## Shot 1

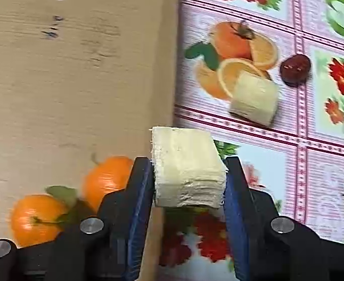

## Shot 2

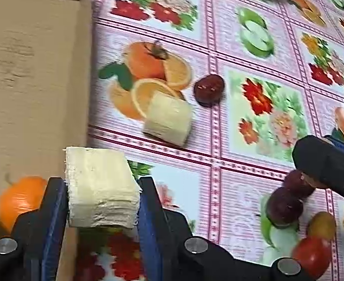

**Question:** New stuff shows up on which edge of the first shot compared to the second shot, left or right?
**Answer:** left

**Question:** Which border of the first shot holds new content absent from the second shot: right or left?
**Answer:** left

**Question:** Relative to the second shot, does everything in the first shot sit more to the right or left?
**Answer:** right

